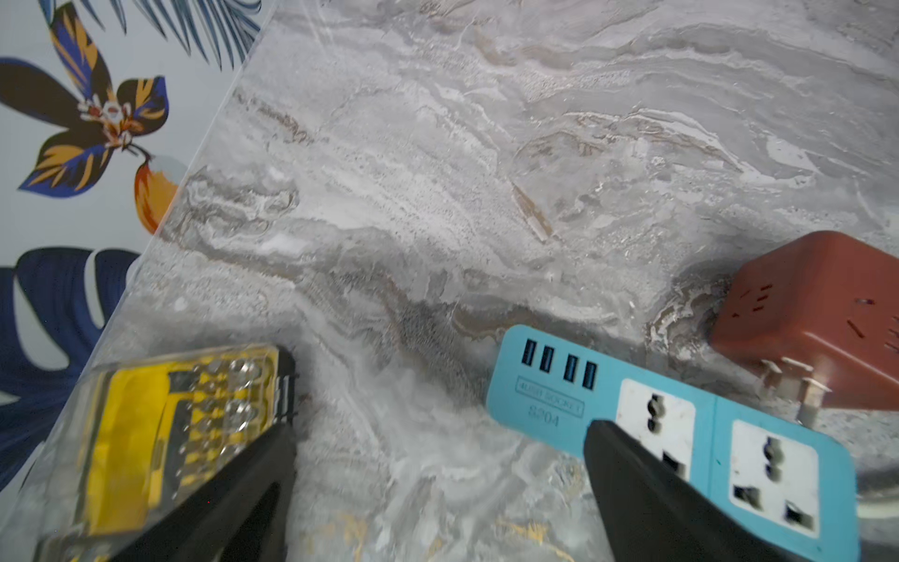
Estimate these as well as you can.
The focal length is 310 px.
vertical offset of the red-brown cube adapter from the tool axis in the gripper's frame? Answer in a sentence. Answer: From the hand camera's perspective, the red-brown cube adapter is offset from the gripper centerline by 1.0 cm up.
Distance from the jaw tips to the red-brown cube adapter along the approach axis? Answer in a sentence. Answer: The remaining forward travel before the fingers are even with the red-brown cube adapter is 5.0 cm.
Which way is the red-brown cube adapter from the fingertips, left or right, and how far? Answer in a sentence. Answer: The lateral offset of the red-brown cube adapter from the gripper fingertips is 15.9 cm to the right.
